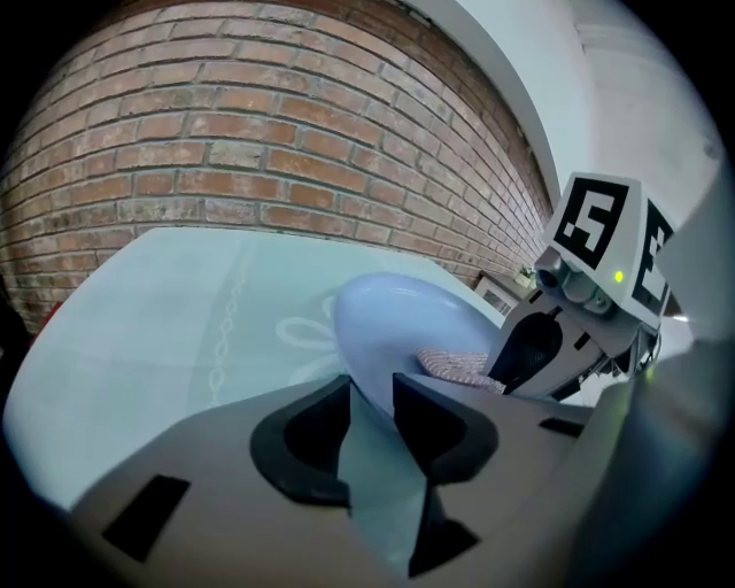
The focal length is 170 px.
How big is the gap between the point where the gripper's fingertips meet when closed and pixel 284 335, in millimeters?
94

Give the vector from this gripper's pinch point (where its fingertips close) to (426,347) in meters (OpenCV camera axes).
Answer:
(0.061, 0.011, 0.084)

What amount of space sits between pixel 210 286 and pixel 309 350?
144 mm

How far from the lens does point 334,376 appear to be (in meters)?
0.132

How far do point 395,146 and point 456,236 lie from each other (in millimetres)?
421

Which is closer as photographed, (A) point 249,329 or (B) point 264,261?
(A) point 249,329

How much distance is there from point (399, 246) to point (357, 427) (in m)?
0.514

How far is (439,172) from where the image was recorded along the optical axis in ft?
1.445

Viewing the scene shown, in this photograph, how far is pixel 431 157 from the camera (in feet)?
1.320

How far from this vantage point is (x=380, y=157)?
358mm

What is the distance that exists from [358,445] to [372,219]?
1.532 feet

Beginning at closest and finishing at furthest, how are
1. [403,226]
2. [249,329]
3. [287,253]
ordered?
[249,329], [287,253], [403,226]

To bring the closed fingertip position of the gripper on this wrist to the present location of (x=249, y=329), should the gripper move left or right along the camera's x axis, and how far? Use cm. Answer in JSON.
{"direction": "left", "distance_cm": 11.6}

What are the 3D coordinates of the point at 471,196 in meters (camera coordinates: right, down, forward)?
(0.385, -0.360, 0.544)

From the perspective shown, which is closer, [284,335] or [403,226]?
[284,335]

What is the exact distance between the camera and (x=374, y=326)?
0.633 ft

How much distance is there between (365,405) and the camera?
4.93 inches

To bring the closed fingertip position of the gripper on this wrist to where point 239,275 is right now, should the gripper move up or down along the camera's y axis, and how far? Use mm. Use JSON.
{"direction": "up", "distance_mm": 76}

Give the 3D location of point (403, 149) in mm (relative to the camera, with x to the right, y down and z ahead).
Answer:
(90, -365, 363)

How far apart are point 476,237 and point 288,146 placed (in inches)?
30.42

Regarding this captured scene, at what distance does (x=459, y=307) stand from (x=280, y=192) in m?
0.417

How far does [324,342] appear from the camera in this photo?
0.156 meters

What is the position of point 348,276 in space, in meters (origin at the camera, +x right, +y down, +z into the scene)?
(-0.033, -0.028, 0.286)

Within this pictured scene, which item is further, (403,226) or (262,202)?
(403,226)

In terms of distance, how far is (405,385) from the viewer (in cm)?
8.3

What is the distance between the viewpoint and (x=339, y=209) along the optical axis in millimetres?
397

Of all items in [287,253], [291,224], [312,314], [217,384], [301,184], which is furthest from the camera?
[291,224]
